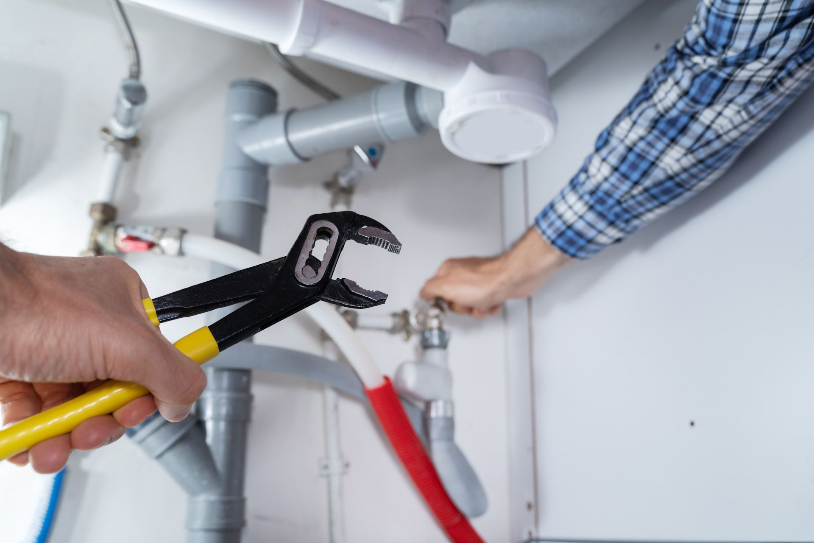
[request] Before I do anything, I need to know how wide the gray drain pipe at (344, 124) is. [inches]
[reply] 1.7 inches.
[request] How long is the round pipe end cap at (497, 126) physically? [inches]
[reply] 3.7 inches.
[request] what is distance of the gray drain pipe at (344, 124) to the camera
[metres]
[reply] 0.676 metres.
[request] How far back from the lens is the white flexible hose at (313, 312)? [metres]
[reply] 0.640 metres.
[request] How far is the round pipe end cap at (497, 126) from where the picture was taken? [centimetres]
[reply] 61.4 centimetres.
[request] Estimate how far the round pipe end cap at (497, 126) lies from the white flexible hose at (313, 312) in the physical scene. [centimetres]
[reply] 21.3 centimetres.
